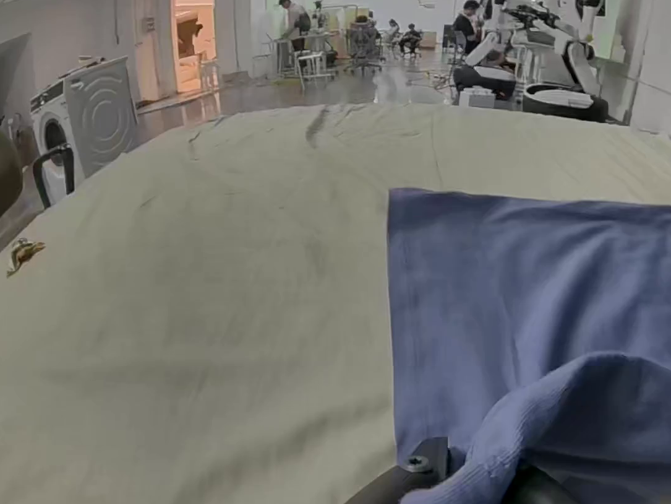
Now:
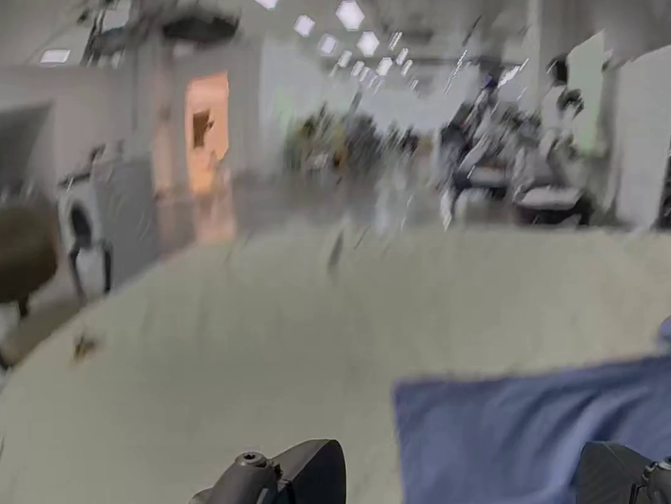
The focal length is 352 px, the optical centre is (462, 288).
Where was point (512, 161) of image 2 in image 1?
[521, 61]
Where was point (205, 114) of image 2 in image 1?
[191, 20]
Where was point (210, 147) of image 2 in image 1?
[198, 52]
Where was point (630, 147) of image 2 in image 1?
[649, 60]
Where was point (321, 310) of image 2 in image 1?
[289, 180]
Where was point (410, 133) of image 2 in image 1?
[412, 30]
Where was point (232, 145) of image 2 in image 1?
[220, 47]
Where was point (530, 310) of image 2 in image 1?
[559, 188]
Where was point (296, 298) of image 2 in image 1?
[261, 169]
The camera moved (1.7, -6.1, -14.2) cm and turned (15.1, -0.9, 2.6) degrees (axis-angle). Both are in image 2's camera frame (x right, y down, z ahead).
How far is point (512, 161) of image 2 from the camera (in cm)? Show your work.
Same point in image 1: (521, 61)
Lens distortion: too large to triangulate
Estimated depth: about 428.4 cm
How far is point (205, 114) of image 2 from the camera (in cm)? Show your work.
Same point in image 1: (191, 20)
Lens distortion: too large to triangulate
Estimated depth: about 521.6 cm
